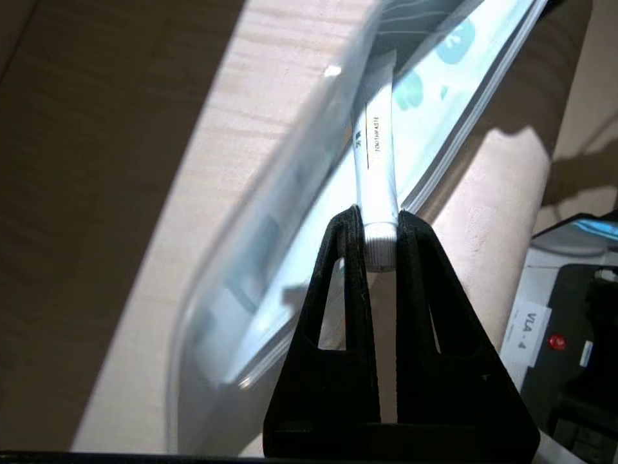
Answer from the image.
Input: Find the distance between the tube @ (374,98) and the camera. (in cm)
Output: 12.8 cm.
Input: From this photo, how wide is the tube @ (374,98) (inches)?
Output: 0.5 in.
